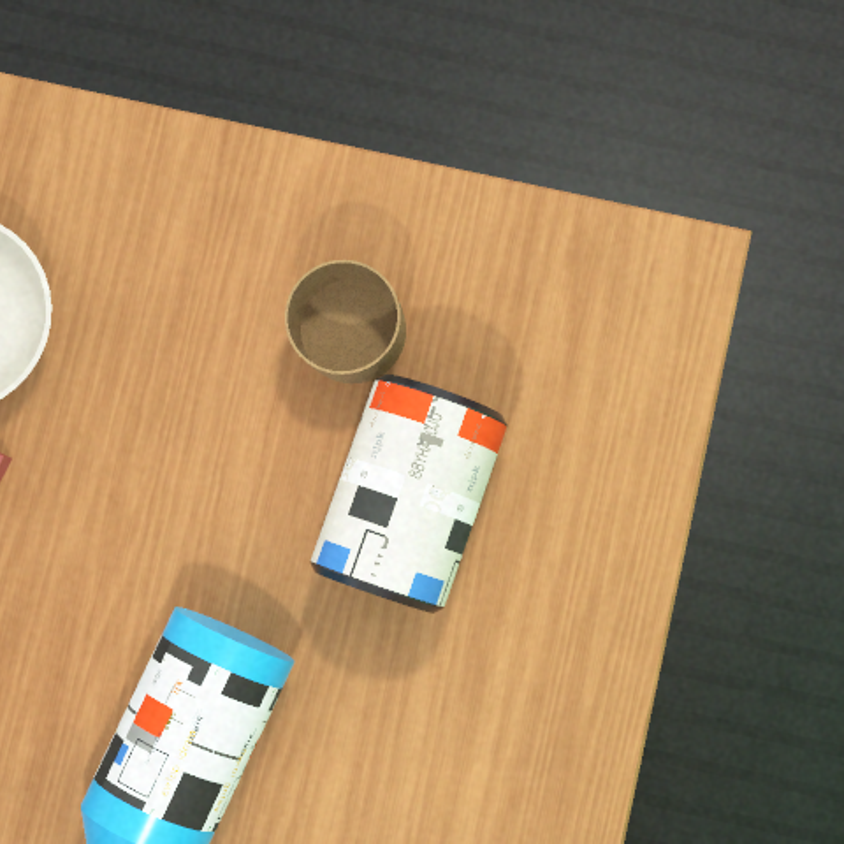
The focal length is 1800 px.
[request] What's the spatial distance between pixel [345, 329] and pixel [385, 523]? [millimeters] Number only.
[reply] 132
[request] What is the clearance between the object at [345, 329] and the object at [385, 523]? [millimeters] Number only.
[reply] 6
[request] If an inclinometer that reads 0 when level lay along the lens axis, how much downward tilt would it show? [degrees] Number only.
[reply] 83
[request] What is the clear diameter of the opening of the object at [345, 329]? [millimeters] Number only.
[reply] 58
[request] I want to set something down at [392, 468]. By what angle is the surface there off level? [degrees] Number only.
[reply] 14
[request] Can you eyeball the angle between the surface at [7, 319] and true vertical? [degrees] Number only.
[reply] 89
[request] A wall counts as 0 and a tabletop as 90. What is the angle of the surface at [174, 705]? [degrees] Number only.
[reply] 78
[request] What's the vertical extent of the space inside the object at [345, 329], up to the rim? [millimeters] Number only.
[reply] 44
